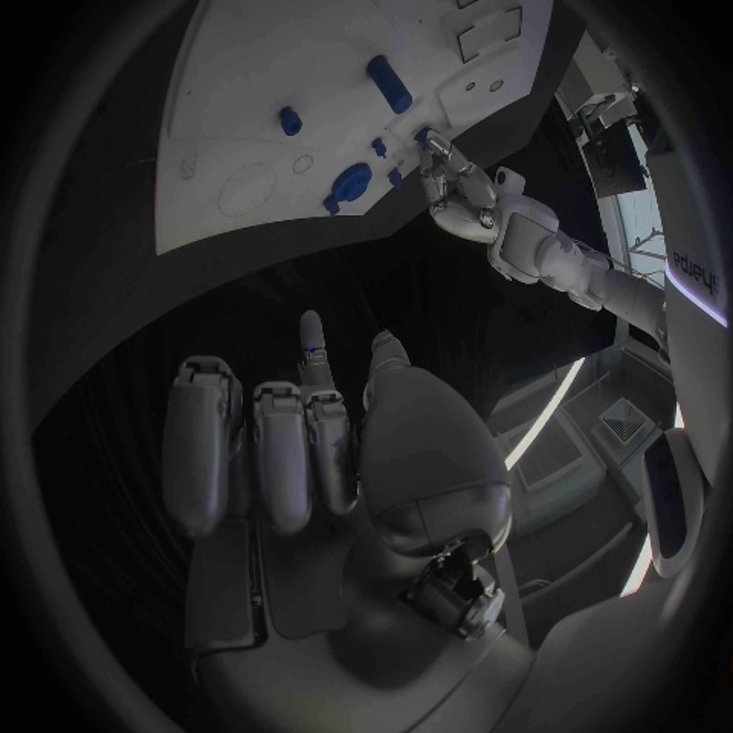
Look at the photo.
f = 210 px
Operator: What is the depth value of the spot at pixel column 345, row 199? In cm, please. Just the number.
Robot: 25.9
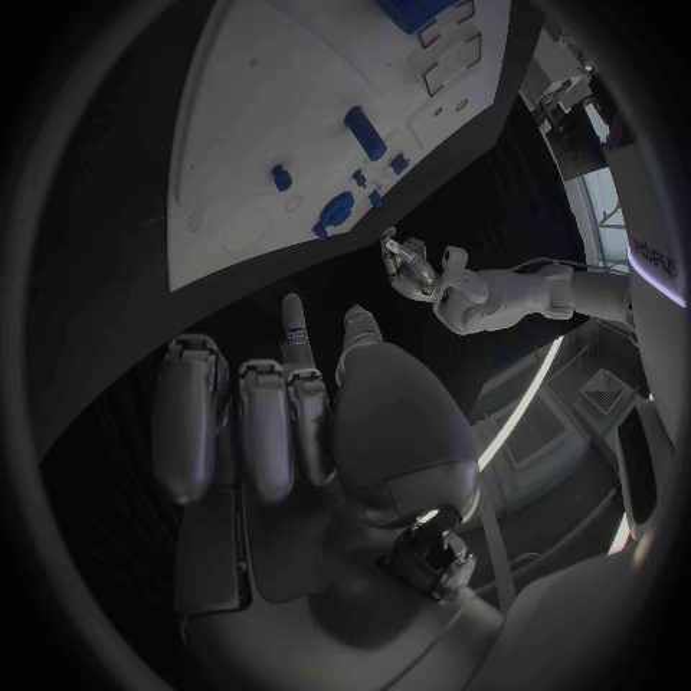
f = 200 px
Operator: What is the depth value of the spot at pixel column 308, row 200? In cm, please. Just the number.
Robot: 21.9
